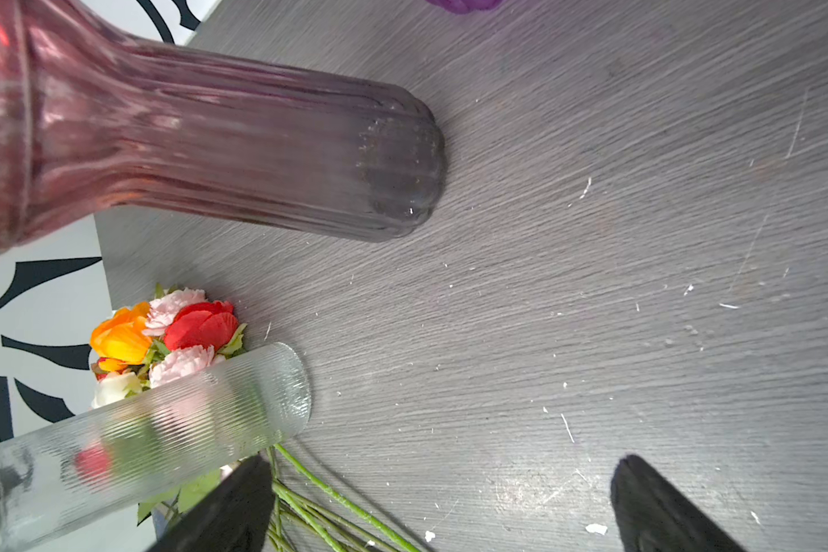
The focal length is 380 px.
you're the gripper. is the red rose located at [206, 324] less than 600mm from your fingertips? True or false?
Answer: True.
How far in front of the end effector tip, along its axis, is the green stem located at [395, 538]? Measure in mm.
Answer: 123mm.
For alignment with the green stem located at [395, 538], how should the TCP move across and up or down in its own frame? Measure in mm.
Answer: Left 38mm, then down 250mm.
